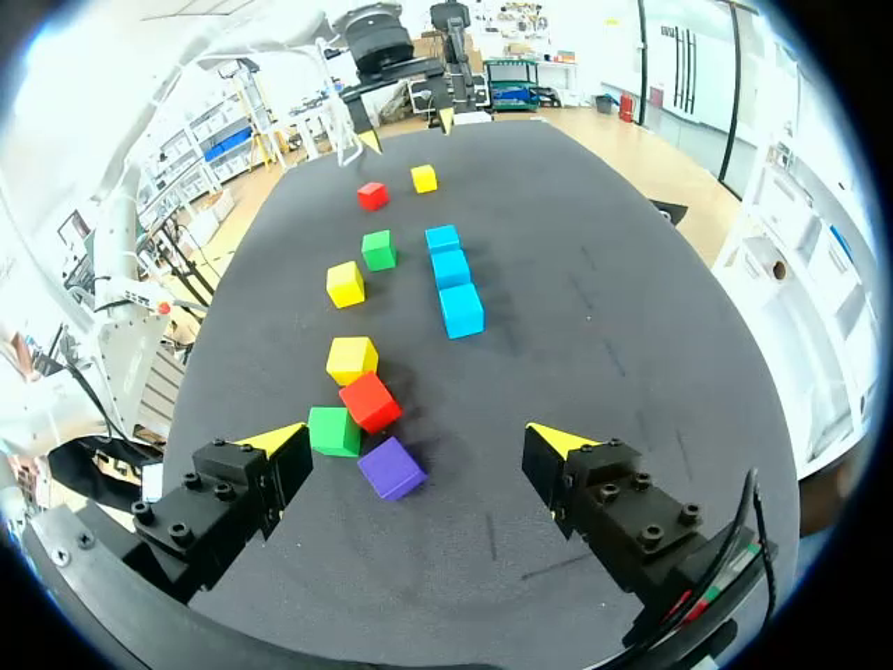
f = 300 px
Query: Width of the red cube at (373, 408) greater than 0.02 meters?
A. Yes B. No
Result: A
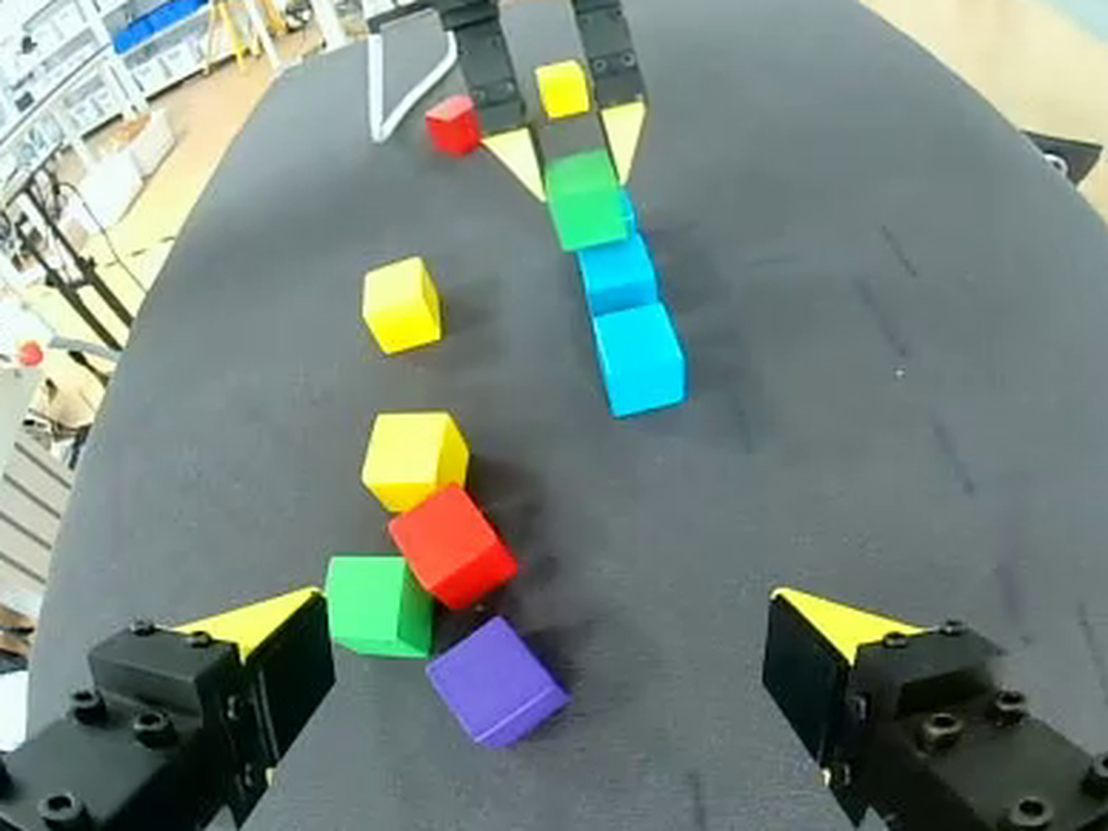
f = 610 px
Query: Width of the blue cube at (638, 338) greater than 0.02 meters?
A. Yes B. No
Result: A
